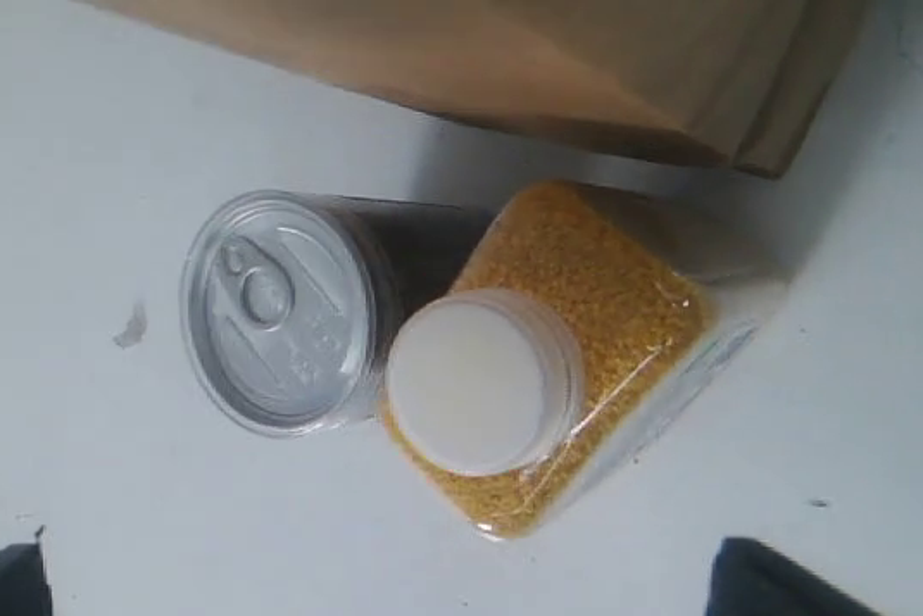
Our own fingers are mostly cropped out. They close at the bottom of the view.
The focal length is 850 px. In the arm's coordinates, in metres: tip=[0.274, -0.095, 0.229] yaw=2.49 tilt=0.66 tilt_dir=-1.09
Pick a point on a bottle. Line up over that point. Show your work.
Bottle: pixel (544, 363)
Spot straight below the gripper: (733, 420)
Gap right in the picture ≈ -0.003 m
Gap up in the picture ≈ 0.029 m
Picture right, in the arm's axes = (cos(yaw), sin(yaw)) = (cos(2.49), sin(2.49)) = (-0.795, 0.606)
Picture up, in the arm's axes = (-sin(yaw), cos(yaw)) = (-0.606, -0.795)
Move = gap right * picture right + gap up * picture up = -0.003 * (-0.795, 0.606) + 0.029 * (-0.606, -0.795) = (-0.015, -0.025) m
Target = tip + move = (0.274, -0.095) + (-0.015, -0.025) = (0.259, -0.120) m
Length of the move = sqrt((-0.015)^2 + (-0.025)^2) = 0.029 m
Lined up already (within 0.02 m)? 0.029 >= 0.02, so no
